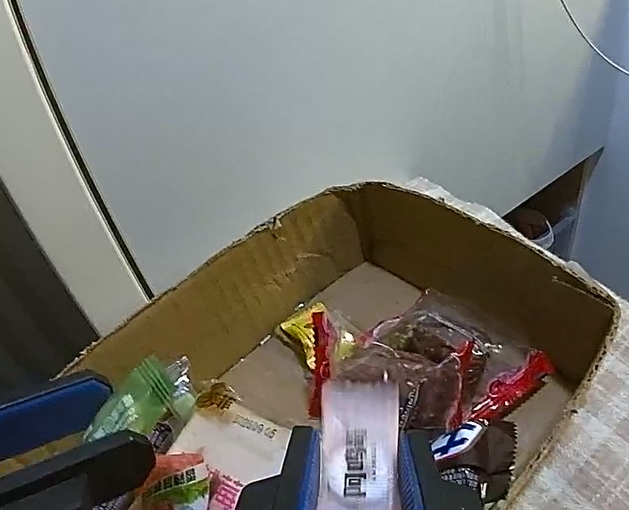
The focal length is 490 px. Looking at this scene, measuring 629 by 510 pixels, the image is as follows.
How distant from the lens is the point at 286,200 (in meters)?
0.338

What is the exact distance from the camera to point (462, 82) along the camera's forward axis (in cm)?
38.5

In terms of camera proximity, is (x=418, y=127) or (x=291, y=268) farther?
(x=418, y=127)

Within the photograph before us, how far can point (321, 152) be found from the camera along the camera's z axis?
0.336 m

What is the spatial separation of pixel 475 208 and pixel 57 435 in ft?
0.973

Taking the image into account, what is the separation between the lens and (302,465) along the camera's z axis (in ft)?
0.309

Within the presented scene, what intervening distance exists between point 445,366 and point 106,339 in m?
0.152

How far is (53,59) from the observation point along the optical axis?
202mm

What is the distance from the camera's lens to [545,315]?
21.0 cm

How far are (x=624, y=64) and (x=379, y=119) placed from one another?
0.425 m

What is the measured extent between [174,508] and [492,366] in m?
0.149

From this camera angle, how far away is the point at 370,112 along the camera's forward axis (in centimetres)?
34.4

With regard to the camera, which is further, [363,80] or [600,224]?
[600,224]

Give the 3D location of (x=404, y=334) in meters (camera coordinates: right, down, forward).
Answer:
(0.042, 0.037, 0.223)

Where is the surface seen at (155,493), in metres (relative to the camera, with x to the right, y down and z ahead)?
(-0.060, 0.084, 0.155)

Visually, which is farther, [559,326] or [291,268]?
[291,268]

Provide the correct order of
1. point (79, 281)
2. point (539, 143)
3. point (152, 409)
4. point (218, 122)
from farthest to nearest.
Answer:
point (539, 143) > point (218, 122) > point (79, 281) > point (152, 409)

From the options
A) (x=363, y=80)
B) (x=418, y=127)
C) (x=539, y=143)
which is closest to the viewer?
(x=363, y=80)

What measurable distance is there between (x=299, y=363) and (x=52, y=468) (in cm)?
17.0

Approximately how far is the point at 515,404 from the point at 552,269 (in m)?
0.064

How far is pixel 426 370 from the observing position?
7.17 inches

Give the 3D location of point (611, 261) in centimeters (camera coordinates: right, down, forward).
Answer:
(48.2, -0.3, 69.7)

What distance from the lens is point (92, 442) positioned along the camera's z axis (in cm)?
10.6
